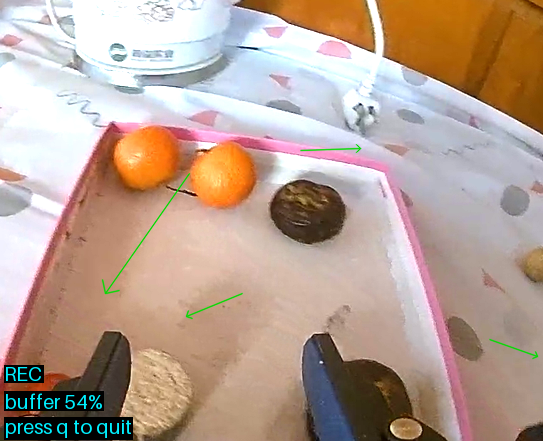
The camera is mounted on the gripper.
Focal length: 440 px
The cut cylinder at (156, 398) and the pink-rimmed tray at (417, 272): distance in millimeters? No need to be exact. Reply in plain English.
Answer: Close to 152 mm.
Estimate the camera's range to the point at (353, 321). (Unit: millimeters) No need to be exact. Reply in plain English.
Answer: Estimated at 224 mm.
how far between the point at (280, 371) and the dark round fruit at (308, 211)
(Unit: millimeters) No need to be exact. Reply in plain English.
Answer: It's about 93 mm.
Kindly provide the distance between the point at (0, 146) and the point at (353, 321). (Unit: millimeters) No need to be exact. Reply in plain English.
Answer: roughly 260 mm
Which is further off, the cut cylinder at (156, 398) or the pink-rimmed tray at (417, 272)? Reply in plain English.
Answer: The pink-rimmed tray, by depth.
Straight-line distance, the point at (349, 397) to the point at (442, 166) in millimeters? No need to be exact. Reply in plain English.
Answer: About 306 mm apart.
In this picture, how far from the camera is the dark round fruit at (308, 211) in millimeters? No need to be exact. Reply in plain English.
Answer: Close to 246 mm.
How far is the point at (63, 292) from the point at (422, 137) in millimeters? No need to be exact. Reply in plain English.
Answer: Roughly 346 mm in a straight line.
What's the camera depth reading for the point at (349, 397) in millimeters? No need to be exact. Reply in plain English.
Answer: I'd estimate 90 mm.
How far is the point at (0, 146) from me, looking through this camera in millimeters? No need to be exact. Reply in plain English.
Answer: Around 264 mm.
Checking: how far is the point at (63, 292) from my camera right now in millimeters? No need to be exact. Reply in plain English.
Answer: It's about 192 mm away.
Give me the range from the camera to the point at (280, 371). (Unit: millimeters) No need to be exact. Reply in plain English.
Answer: It's roughly 193 mm from the lens.
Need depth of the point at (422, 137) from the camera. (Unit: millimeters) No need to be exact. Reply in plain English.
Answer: The depth is 405 mm.
